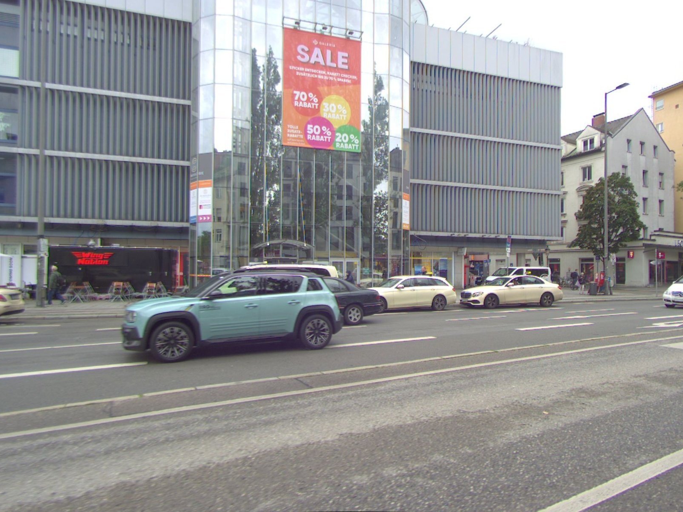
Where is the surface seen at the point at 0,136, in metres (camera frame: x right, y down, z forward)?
(-20.77, -7.01, 26.50)

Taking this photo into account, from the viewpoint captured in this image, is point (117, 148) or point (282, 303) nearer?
point (282, 303)

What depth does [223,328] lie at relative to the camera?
25.0 ft

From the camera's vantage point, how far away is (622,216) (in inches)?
1547

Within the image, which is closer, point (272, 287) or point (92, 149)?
point (272, 287)

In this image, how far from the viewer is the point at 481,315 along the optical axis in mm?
13654

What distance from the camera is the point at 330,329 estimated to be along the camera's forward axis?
8368mm

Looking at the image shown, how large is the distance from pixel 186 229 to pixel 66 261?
799 centimetres

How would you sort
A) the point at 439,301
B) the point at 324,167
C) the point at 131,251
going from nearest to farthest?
the point at 439,301
the point at 131,251
the point at 324,167

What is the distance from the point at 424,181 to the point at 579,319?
2266cm

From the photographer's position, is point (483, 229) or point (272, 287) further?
point (483, 229)

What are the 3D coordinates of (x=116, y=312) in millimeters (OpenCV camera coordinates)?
(-8439, 2064, 16149)

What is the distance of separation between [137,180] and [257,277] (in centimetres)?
2425

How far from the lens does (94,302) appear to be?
20.4 metres

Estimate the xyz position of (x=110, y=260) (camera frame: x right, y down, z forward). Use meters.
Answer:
(-12.45, 0.24, 23.17)

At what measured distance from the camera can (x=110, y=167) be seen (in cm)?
2786

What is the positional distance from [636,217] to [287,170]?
43546 mm

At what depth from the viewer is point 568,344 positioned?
738 cm

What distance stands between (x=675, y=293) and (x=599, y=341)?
13593 mm

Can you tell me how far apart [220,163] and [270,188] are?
4.53 m

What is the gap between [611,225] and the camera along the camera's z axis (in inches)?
1571

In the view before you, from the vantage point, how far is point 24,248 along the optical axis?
2952cm

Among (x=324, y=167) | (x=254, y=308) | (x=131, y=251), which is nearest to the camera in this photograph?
(x=254, y=308)
